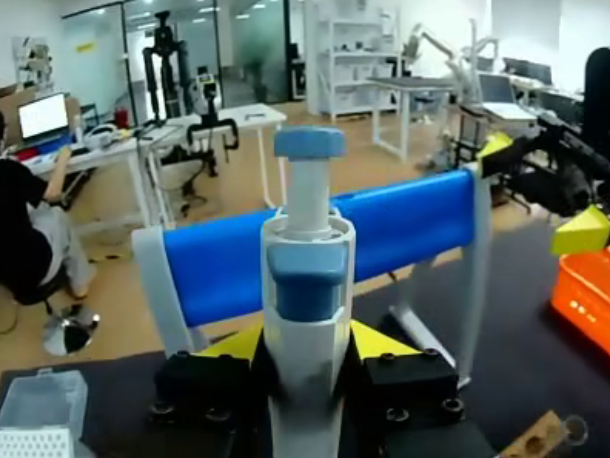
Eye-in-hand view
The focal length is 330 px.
Between the spot at (193, 14) and the upright pipette located at (304, 262), which is further from where the shot was taken? Reply in plain English.
Answer: As for the upright pipette located at (304, 262) and the spot at (193, 14), the farther away is the spot at (193, 14).
Looking at this photo, what's the depth of the spot at (458, 63)? No need to be exact. Reply in plain English.
Answer: From the viewpoint of this photo, the spot at (458, 63) is 7ft away.
I want to know how far the spot at (227, 36) is from the camera. No need to be exact. Reply in plain English.
Answer: The spot at (227, 36) sits 16ft from the camera.
Is the spot at (116, 273) in excess of 12ft from the lens?
Answer: no
Is the spot at (62, 204) further back in the scene than the spot at (114, 87)?
Answer: no
Estimate depth: the spot at (355, 184). No need to be exact. Reply in plain English.
Answer: The distance from the camera to the spot at (355, 184) comes out to 9ft.
How far are the spot at (114, 87) and the upright pipette located at (304, 262) from each other? No need to be exact. Reply in plain English.
Answer: The real-world distance between the spot at (114, 87) and the upright pipette located at (304, 262) is approximately 19ft.
